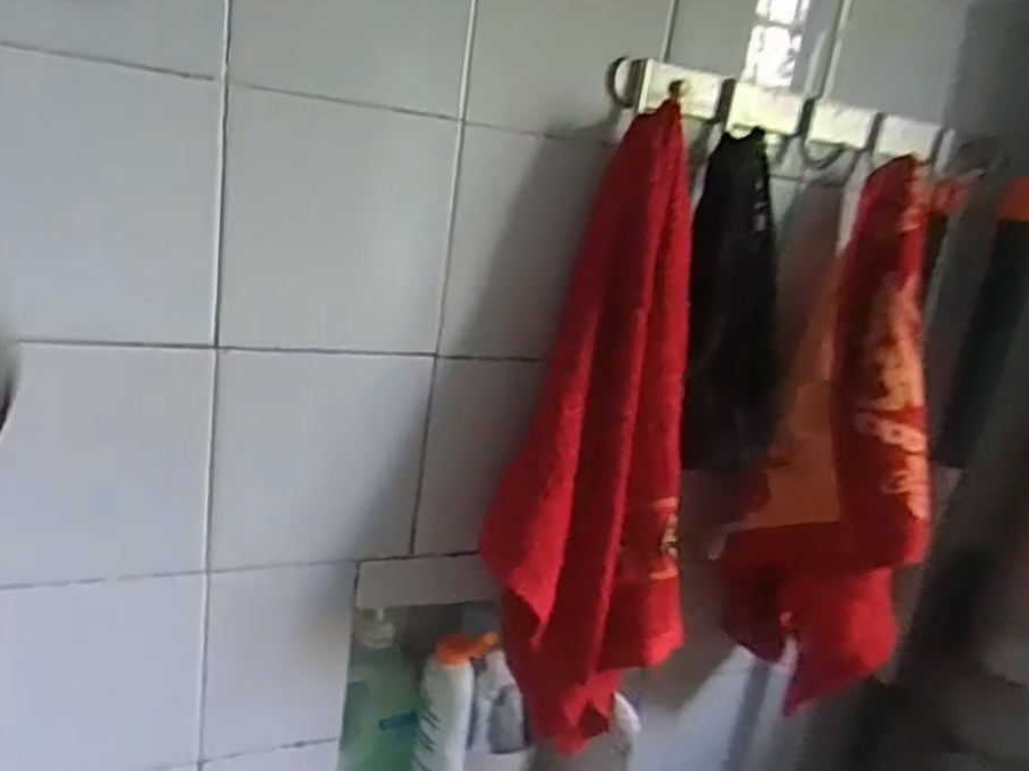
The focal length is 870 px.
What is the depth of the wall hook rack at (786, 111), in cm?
66.8
